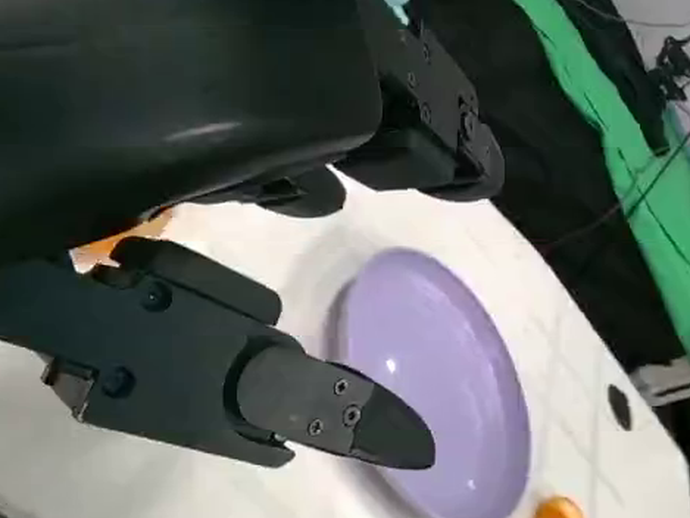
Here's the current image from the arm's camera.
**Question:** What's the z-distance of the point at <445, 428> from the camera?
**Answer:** Roughly 40.5 centimetres.

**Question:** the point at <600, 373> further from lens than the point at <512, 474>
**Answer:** Yes

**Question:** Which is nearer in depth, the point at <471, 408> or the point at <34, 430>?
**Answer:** The nearer one is the point at <34, 430>.

